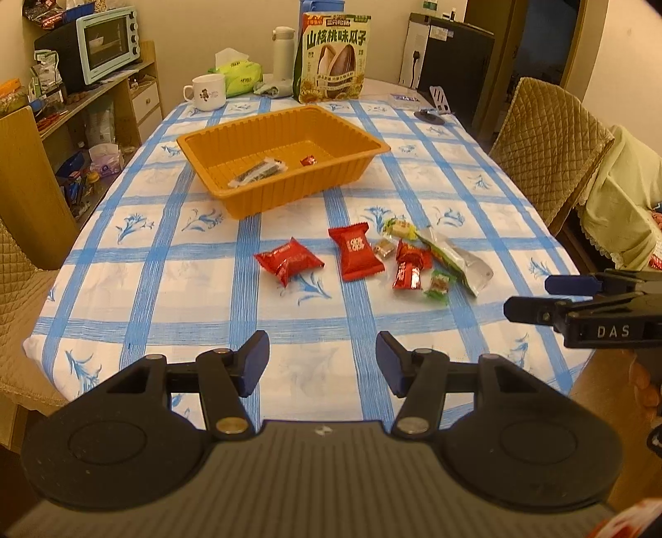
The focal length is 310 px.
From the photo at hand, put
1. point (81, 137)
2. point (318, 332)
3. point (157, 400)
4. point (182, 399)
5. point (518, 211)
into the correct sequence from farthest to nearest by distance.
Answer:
point (81, 137) → point (518, 211) → point (318, 332) → point (182, 399) → point (157, 400)

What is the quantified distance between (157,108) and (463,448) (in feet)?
5.596

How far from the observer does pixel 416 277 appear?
0.333m

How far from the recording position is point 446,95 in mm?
1071

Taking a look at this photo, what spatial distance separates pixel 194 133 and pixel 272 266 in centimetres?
29.1

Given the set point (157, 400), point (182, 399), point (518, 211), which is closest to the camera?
point (157, 400)

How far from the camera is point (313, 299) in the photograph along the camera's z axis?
0.322m

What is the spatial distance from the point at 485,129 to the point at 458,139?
241.0 centimetres

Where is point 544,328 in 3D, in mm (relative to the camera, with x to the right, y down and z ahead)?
(280, 85, 311)

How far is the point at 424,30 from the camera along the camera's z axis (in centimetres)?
91.5

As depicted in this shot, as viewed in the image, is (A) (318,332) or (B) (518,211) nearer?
(A) (318,332)

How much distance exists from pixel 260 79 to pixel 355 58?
0.280m

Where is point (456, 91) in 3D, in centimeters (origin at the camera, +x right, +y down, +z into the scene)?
(55.5, -70.4, 105.0)

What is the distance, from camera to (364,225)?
363mm

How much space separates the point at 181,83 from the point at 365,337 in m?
1.548

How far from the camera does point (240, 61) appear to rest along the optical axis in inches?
28.47

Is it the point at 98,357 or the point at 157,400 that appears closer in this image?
the point at 157,400

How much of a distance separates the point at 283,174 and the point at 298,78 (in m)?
0.466

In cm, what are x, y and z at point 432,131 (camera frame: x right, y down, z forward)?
(26.4, -31.3, 66.5)

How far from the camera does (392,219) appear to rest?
1.343ft

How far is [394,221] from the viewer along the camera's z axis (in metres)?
0.401

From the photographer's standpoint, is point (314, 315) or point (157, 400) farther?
point (314, 315)

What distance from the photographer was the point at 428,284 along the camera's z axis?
0.347 metres
